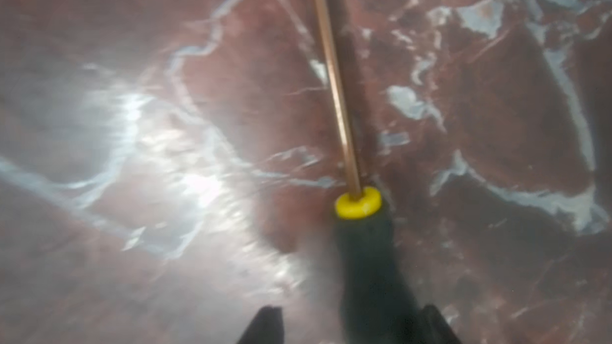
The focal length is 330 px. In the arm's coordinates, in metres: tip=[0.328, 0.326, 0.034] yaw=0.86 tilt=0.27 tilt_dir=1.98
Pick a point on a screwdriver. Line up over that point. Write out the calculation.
Screwdriver: at (370, 277)
Where the gripper would land: (340, 274)
Gap right in the picture ≈ 0.011 m
Gap up in the picture ≈ 0.000 m
Picture right, in the arm's axes = (cos(yaw), sin(yaw)) = (cos(0.86), sin(0.86)) = (0.652, 0.758)
Picture up, in the arm's axes = (-sin(yaw), cos(yaw)) = (-0.758, 0.652)
Move = gap right × picture right + gap up × picture up = 0.011 × (0.652, 0.758) + 0.000 × (-0.758, 0.652) = (0.007, 0.008) m
Target = tip + move = (0.328, 0.326) + (0.007, 0.008) = (0.335, 0.334) m
Length of the move = √(0.007² + 0.008²) = 0.011 m
Lined up before moving (within 0.02 m)? 0.011 < 0.02, so yes
